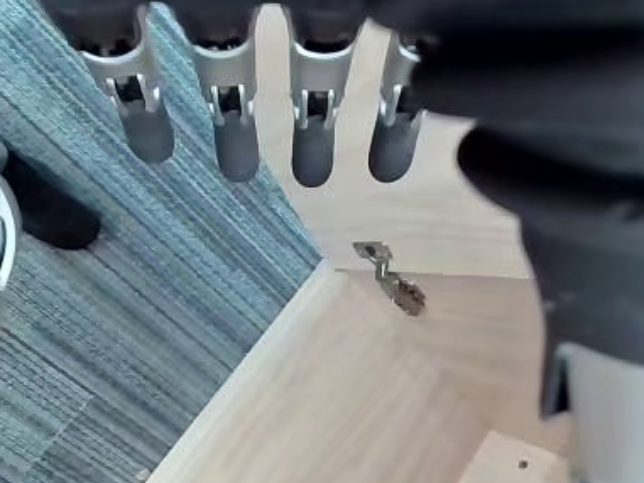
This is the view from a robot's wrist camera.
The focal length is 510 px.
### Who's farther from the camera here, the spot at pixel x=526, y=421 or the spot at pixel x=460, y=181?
spot at pixel x=526, y=421

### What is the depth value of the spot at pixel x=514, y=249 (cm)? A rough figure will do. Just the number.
40

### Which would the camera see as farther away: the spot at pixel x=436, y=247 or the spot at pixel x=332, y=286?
spot at pixel x=332, y=286

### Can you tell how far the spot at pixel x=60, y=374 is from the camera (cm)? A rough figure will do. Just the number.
55

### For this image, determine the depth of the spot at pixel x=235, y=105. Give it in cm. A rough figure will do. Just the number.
15

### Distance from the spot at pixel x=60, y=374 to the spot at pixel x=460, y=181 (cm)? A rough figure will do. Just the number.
46

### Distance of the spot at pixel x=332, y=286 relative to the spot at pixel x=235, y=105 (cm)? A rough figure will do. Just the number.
50

